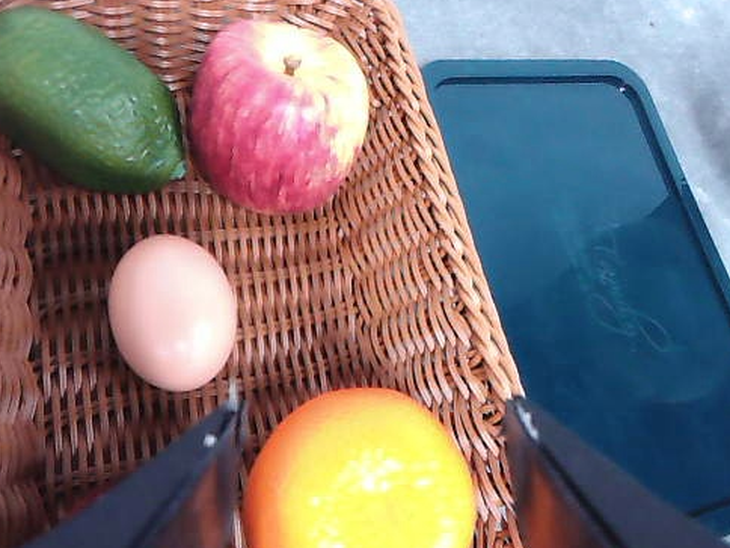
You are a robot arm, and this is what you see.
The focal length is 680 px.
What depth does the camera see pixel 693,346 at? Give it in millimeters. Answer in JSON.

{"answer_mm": 368}

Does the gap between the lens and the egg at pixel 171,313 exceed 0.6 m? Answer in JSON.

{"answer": false}

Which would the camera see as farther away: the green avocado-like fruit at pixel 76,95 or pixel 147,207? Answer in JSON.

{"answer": "pixel 147,207"}

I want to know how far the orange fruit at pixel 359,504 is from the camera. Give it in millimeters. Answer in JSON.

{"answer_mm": 215}

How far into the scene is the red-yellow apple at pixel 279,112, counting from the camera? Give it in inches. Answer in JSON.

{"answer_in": 9.8}

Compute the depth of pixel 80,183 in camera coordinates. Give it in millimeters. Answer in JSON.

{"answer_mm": 271}

